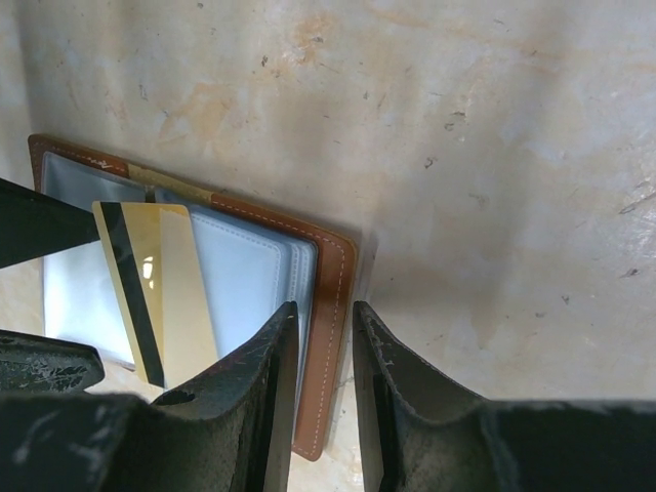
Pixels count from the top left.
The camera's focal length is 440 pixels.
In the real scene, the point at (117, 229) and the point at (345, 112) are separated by 10 cm, point to point.
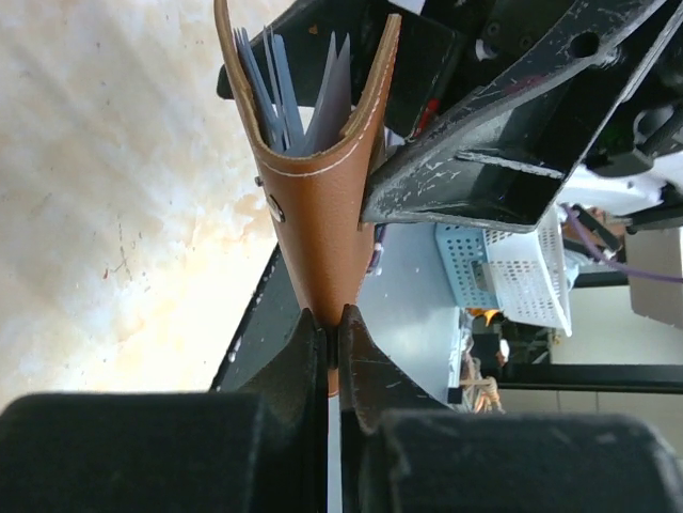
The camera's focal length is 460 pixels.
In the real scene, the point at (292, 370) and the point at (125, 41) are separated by 22 cm, point to point.
